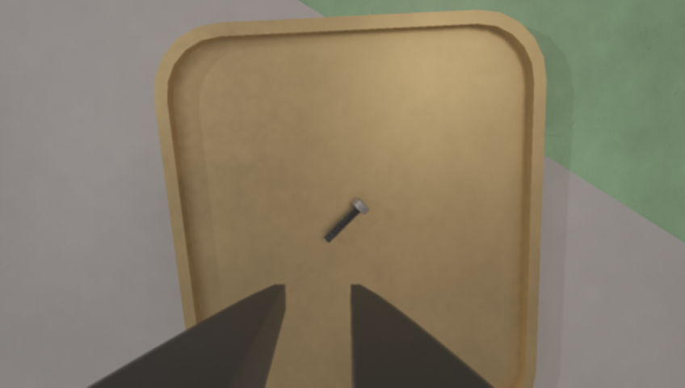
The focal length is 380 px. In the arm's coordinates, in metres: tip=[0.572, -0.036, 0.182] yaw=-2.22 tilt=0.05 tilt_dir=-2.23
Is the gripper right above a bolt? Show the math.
Bolt: pixel (346, 219)
Where the gripper would land: (321, 217)
Offset right in the picture ≈ 0.016 m
Offset up in the picture ≈ 0.001 m
Picture right, in the arm's axes = (cos(yaw), sin(yaw)) = (cos(-2.22), sin(-2.22)) = (-0.605, -0.797)
Picture up, in the arm's axes = (-sin(yaw), cos(yaw)) = (0.797, -0.605)
Move = offset right × picture right + offset up × picture up = 0.016 × (-0.605, -0.797) + 0.001 × (0.797, -0.605) = (-0.009, -0.013) m
Goal = tip + move = (0.572, -0.036) + (-0.009, -0.013) = (0.563, -0.049) m
Distance to move = √((-0.009)² + (-0.013)²) = 0.016 m
Lined up (within 0.02 m)? 0.016 < 0.02, so yes
